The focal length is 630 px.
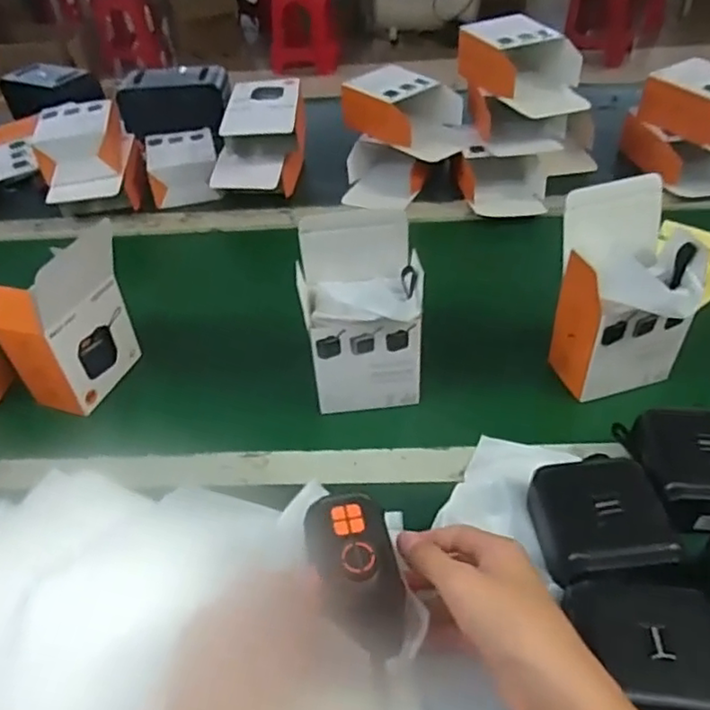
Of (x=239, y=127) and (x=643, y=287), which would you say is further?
(x=239, y=127)

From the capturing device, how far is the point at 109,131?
853mm

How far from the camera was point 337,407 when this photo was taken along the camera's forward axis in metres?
0.608

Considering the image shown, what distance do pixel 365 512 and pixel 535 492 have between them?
0.486ft

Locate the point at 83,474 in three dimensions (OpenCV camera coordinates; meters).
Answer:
(-0.249, 0.110, 0.576)

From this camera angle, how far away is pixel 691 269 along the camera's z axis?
55.3 cm

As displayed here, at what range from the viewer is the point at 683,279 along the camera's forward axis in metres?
0.557

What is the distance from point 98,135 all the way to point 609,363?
2.317ft

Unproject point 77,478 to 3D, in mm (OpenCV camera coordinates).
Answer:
(-252, 112, 572)

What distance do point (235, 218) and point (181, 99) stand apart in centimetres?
27.0

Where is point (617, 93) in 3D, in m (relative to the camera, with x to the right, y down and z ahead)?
(0.483, -0.481, 1.148)

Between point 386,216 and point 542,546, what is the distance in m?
0.301

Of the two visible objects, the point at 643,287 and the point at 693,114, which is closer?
the point at 643,287

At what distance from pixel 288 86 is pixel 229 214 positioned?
0.670 ft

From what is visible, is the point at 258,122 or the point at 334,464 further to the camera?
the point at 258,122

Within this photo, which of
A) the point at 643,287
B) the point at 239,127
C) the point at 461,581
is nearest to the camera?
the point at 461,581

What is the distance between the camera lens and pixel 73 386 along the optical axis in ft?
2.016

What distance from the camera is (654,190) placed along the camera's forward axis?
1.843 ft

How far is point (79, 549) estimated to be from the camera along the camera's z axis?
1.670 ft

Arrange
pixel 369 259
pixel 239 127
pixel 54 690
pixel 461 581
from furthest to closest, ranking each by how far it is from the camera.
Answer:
pixel 239 127
pixel 369 259
pixel 54 690
pixel 461 581

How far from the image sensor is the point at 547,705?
33.6 cm

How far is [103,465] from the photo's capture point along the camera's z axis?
23.09 inches

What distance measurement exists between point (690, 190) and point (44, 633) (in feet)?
3.034
